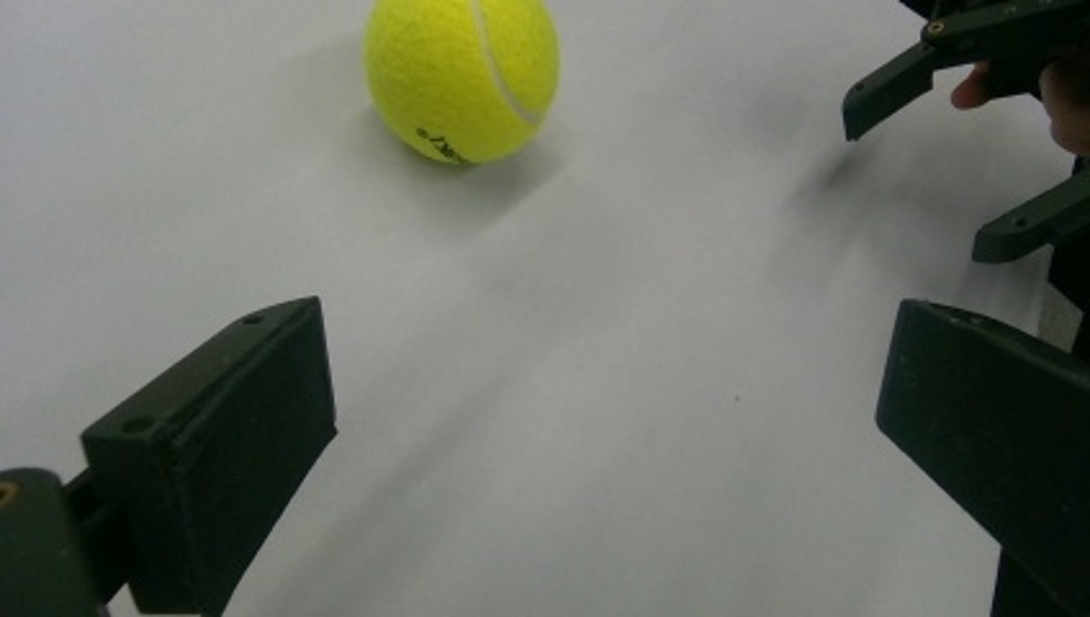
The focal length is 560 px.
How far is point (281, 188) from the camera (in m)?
0.19
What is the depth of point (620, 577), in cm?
16.6
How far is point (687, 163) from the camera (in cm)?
25.6
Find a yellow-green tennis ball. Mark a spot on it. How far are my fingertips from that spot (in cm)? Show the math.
Where the fingertips would meet: pixel (595, 318), depth ≈ 11.2 cm
Yellow-green tennis ball: pixel (458, 55), depth ≈ 16.4 cm
Forward = object depth − fingertip depth = 16.4 − 11.2 = 5.2 cm
Right of the fingertips ≈ -3.5 cm
Down from the fingertips ≈ -7.7 cm
Distance = √(forward² + right² + down²) = √(5.2² + (-3.5)² + (-7.7)²) = 9.9 cm
